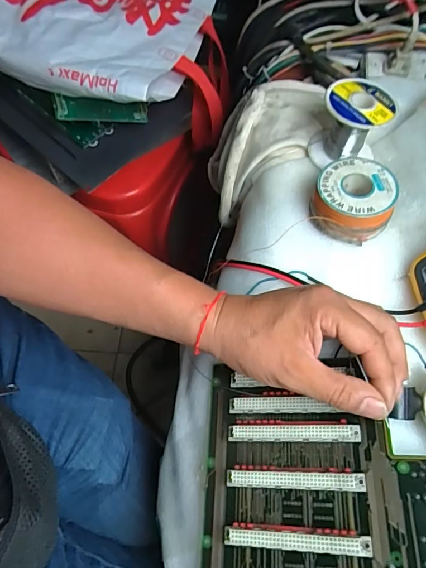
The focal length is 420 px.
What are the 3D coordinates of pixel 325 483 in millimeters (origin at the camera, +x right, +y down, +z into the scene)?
(73, 130, 277)

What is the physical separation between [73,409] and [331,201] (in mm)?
304

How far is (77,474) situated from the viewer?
15.67 inches

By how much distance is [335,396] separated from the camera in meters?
0.270

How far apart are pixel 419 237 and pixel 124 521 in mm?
385

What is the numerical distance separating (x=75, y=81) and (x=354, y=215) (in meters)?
0.359

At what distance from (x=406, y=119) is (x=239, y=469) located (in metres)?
0.365

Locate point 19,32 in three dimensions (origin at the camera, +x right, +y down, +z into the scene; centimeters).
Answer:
(-23.3, -30.3, 50.8)

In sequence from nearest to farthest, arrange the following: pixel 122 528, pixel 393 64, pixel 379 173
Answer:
1. pixel 379 173
2. pixel 122 528
3. pixel 393 64

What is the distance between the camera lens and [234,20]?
789 millimetres

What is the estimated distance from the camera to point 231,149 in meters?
0.473

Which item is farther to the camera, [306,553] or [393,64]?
[393,64]

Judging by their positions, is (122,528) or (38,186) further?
(122,528)

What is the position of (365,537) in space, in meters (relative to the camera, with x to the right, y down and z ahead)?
(0.094, 0.156, 0.262)

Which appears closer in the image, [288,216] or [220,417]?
[220,417]

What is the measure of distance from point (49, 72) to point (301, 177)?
1.054 feet

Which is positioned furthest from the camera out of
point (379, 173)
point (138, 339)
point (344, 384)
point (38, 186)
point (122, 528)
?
point (138, 339)

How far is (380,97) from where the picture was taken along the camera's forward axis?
382 millimetres

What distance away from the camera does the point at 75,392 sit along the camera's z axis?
410 mm

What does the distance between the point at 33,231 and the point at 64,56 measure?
31.8 centimetres

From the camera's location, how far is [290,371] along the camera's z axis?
0.275m

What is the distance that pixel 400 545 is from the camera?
25.7cm

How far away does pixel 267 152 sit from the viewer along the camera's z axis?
1.439ft
